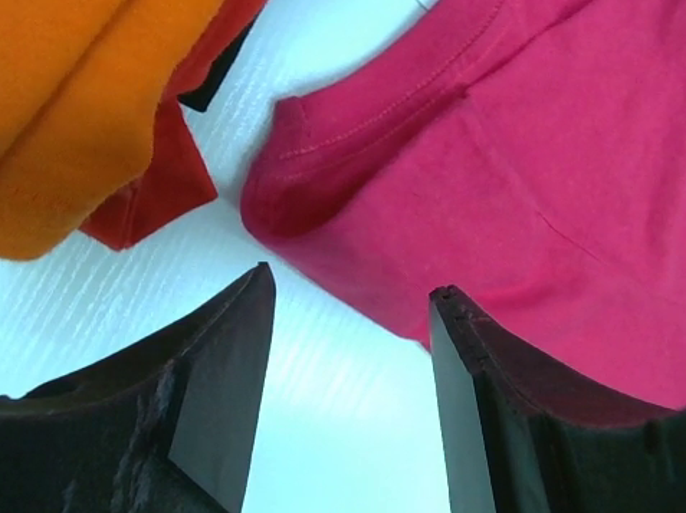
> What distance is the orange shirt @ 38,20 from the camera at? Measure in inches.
Estimated at 3.1 inches.
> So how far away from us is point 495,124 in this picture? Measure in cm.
It's roughly 21.4 centimeters from the lens.
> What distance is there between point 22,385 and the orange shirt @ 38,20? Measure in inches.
roughly 5.4 inches
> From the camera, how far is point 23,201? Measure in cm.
The camera is 9.3 centimeters from point 23,201.
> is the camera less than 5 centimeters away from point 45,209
No
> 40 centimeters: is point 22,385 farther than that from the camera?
No
